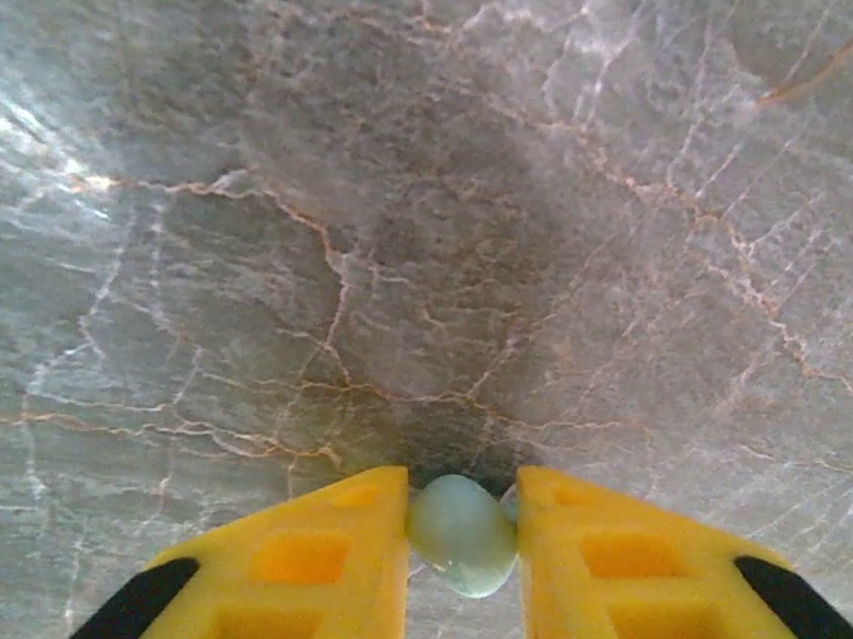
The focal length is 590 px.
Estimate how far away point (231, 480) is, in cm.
8.6
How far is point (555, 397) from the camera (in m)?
0.090
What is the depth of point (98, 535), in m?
0.087
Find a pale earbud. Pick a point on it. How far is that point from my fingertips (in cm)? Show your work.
Where the fingertips would meet: at (465, 494), depth ≈ 9.3 cm
Pale earbud: at (460, 537), depth ≈ 8.6 cm
Ahead = object depth - fingertip depth = 8.6 - 9.3 = -0.7 cm
Right of the fingertips ≈ -0.1 cm
Down from the fingertips ≈ 0.3 cm
Total distance = √(ahead² + right² + down²) = √((-0.7)² + (-0.1)² + 0.3²) = 0.8 cm
